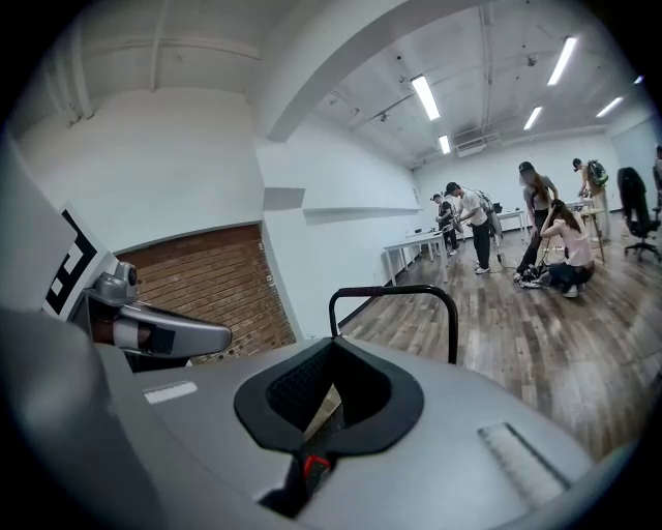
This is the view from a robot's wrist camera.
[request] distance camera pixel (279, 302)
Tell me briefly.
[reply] About 138 cm from the camera.
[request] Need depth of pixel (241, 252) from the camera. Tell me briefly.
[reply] About 120 cm.
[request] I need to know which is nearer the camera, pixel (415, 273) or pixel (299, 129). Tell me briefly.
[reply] Looks like pixel (299, 129).
